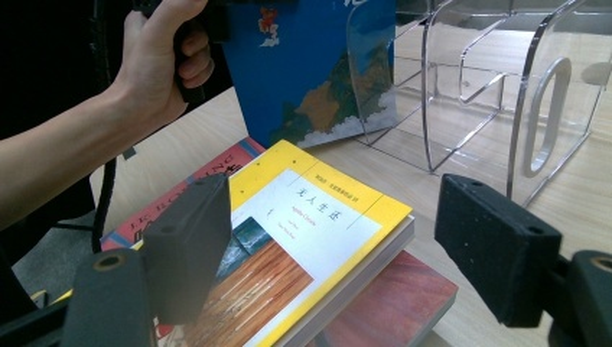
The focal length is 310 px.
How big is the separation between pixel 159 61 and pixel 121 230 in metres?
0.152

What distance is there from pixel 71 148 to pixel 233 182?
0.507ft

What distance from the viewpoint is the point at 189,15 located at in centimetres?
24.7

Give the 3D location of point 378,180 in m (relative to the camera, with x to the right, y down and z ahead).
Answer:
(0.073, 0.007, 0.311)

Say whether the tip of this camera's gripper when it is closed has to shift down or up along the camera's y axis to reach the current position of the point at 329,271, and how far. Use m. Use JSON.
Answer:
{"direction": "down", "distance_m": 0.044}

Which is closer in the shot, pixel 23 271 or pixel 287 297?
pixel 287 297

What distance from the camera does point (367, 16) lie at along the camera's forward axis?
30.1 centimetres

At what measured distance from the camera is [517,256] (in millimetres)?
68

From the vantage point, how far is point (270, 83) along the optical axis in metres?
0.315

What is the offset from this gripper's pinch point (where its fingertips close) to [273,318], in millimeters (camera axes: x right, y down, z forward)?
(-24, 65, 41)

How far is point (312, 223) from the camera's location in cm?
19.5

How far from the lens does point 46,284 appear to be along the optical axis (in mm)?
1447

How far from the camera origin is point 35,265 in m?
1.568

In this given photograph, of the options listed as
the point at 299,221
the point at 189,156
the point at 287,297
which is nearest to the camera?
the point at 287,297

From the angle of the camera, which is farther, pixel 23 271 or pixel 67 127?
pixel 23 271

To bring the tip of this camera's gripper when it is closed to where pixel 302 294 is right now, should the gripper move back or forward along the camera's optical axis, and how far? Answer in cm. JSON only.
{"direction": "forward", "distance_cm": 4.6}

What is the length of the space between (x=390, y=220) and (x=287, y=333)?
0.078 m

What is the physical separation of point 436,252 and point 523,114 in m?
0.113

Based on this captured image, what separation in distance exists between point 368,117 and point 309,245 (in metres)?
0.216

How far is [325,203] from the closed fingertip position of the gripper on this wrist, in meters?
0.092

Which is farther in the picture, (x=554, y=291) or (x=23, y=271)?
(x=23, y=271)

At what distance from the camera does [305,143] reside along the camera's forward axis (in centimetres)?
36.0

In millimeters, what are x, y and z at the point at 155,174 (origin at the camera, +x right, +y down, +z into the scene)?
(-218, 2, 453)

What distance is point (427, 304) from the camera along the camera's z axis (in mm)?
155

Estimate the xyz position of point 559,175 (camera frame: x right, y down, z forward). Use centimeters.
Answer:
(20.8, 0.2, 25.5)

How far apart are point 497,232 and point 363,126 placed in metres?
0.298

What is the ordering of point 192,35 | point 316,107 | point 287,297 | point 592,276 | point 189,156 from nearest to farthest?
point 592,276 < point 287,297 < point 192,35 < point 316,107 < point 189,156
